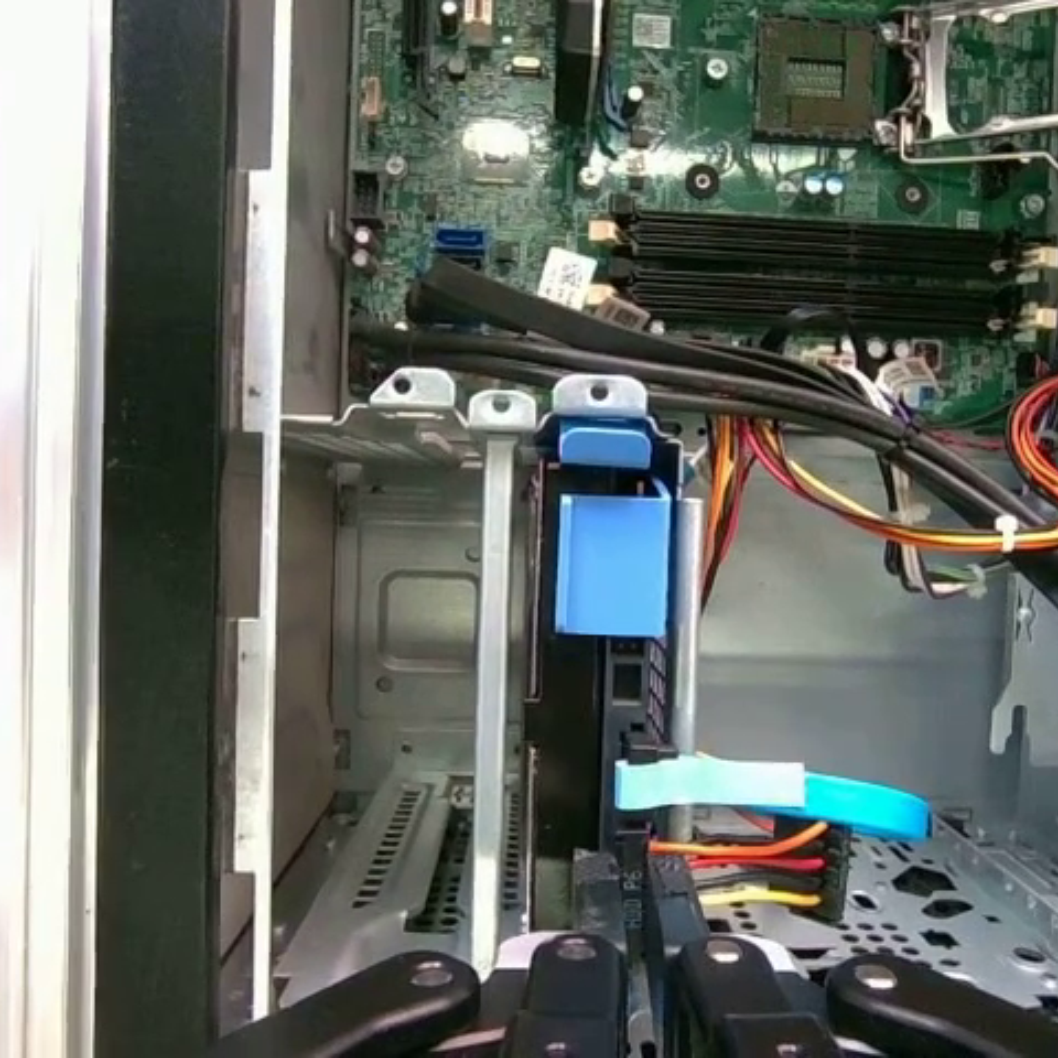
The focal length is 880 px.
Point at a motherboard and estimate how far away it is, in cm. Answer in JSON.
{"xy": [704, 181], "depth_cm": 30.0}
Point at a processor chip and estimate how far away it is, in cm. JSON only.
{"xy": [812, 65], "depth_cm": 30.1}
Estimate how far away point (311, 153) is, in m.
0.246
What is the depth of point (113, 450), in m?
0.141
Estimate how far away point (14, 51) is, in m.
0.305
